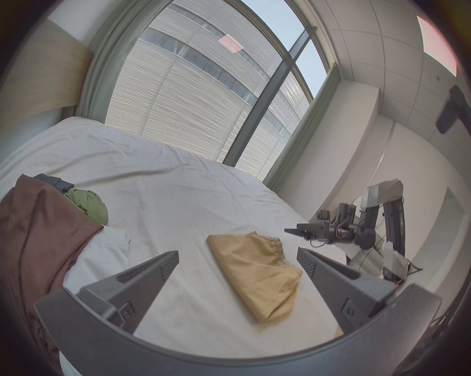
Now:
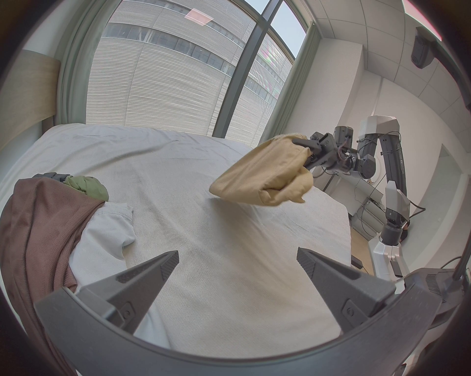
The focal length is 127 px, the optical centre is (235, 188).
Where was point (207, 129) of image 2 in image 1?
[220, 151]
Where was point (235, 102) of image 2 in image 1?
[251, 132]
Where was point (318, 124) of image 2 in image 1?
[329, 165]
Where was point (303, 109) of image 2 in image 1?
[315, 147]
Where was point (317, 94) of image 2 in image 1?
[331, 134]
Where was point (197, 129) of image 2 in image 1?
[210, 149]
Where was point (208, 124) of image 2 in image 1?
[222, 147]
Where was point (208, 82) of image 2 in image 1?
[229, 108]
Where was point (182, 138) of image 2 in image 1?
[193, 160]
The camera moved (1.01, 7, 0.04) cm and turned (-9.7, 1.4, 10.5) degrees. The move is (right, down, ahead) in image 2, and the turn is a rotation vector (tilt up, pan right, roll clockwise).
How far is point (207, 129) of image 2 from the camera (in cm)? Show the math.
Match in image 1: (220, 151)
Lens distortion: small
With the camera's turn undone = (220, 151) rotated by (9.7, -1.4, -10.5) degrees = (207, 130)
Shift in y = 130 - 129 = 1 px, too small to triangulate
Estimated depth ≈ 138.4 cm
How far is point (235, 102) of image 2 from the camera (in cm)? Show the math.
Match in image 1: (251, 132)
Lens distortion: too large to triangulate
Estimated depth ≈ 127.7 cm
